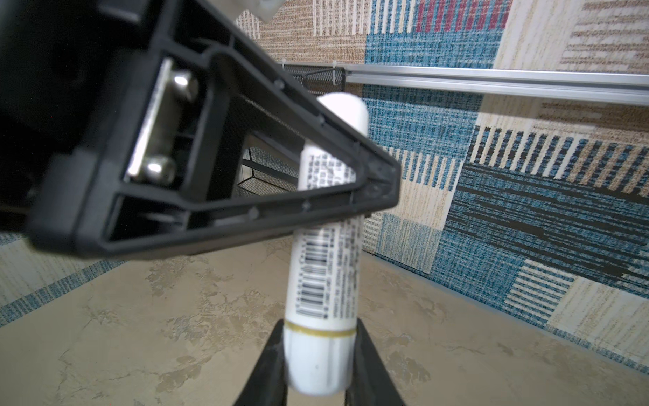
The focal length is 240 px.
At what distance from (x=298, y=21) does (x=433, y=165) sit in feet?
1.315

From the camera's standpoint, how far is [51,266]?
18.73 inches

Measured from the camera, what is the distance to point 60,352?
364 mm

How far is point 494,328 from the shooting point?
1.433ft

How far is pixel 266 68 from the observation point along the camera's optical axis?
0.067m

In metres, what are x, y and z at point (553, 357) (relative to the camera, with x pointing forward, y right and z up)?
(0.398, 0.374, -0.236)

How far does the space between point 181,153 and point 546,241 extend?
557 millimetres

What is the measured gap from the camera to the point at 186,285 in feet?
1.588

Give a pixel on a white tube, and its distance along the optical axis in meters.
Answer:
[323,277], 0.073 meters

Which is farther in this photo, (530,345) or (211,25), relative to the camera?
(530,345)

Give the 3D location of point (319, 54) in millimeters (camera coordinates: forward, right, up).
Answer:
(503, -12, 297)

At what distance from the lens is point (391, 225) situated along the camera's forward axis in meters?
0.566

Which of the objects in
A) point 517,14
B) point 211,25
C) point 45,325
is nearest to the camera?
point 211,25

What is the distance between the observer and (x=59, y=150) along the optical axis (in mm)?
46

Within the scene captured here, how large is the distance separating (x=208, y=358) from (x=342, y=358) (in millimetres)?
395

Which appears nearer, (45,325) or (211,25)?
(211,25)

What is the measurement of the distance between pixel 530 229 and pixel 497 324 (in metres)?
0.172

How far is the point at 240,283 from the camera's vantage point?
495 mm
